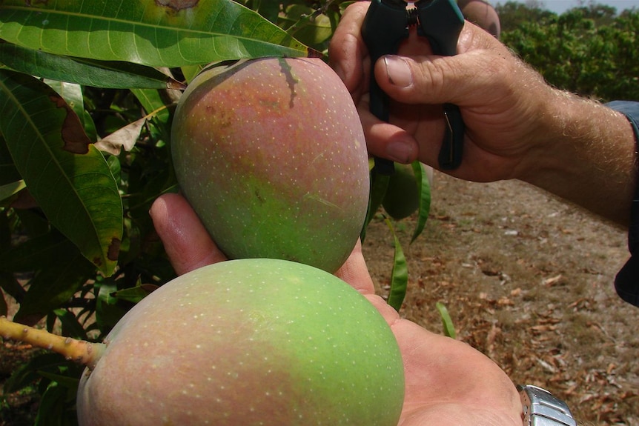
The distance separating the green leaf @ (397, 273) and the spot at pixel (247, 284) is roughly 0.22 metres.
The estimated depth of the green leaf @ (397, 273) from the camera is 0.51 metres.
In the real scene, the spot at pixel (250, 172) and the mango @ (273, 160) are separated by 0.01 metres, point to point.
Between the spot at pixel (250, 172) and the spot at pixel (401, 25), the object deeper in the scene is the spot at pixel (401, 25).
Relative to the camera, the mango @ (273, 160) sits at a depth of 0.34 metres.
